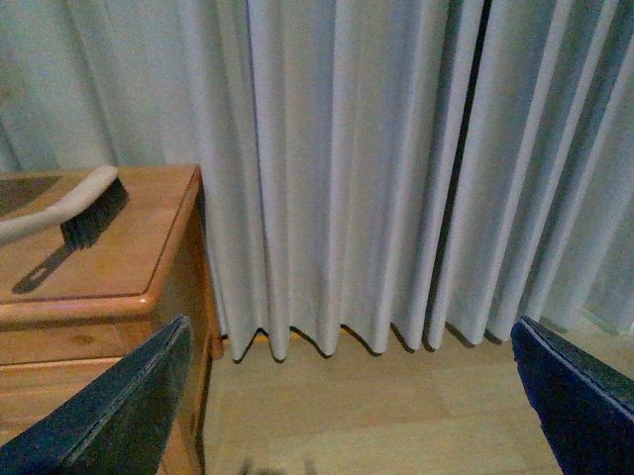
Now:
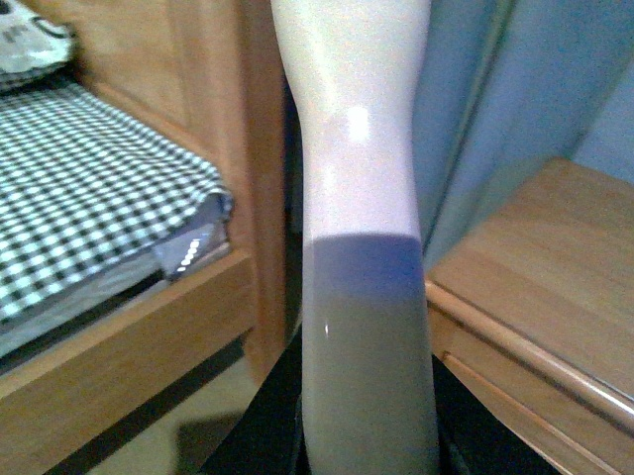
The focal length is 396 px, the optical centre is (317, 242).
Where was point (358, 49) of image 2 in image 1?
out of view
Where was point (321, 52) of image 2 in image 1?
out of view
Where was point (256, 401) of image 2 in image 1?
on the gripper
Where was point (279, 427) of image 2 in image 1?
on the gripper
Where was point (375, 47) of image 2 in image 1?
out of view
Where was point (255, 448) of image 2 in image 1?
on the gripper
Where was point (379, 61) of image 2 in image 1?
out of view
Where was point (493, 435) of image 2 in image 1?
on the gripper
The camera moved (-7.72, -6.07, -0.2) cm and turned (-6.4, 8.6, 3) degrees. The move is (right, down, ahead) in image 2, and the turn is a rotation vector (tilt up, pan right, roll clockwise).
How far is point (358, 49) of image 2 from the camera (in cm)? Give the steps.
Same point in image 1: out of view, so can't triangulate
Estimated depth ≈ 9.0 cm
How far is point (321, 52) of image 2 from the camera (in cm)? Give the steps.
Same point in image 1: out of view, so can't triangulate
Estimated depth ≈ 9.2 cm
